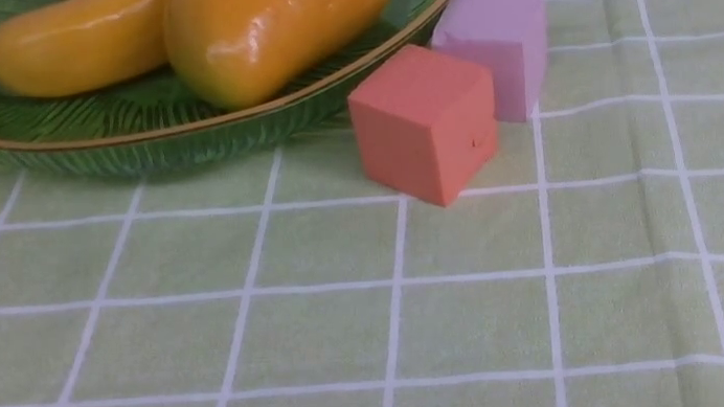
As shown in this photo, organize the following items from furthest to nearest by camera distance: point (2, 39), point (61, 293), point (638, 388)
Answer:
point (2, 39) > point (61, 293) > point (638, 388)

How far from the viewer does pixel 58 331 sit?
31.1cm

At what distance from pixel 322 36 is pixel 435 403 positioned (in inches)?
6.09

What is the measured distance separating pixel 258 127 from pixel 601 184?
0.117m

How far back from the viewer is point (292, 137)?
363 mm

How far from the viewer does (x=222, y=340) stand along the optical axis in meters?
0.294

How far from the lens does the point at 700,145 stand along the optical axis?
319mm

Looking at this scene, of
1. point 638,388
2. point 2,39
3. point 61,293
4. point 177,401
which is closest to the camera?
point 638,388

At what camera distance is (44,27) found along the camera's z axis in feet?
1.233

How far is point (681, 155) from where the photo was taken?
0.317 metres

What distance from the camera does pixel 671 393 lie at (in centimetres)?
24.9

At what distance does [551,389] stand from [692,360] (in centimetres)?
4.0

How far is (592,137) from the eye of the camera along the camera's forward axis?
1.089ft

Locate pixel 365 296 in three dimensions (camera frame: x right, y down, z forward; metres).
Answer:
(0.001, 0.029, 0.296)

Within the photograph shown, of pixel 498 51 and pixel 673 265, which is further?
pixel 498 51

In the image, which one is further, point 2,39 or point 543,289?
point 2,39

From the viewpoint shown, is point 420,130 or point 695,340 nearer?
point 695,340

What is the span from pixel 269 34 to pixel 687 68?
0.156 meters

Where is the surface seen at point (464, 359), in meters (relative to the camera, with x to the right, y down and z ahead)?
(0.029, 0.045, 0.271)

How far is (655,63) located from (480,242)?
4.43 inches

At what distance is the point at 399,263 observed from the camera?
0.999 feet

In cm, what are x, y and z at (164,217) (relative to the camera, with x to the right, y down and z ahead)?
(-6.9, 0.5, 34.3)

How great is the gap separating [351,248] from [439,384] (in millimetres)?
65
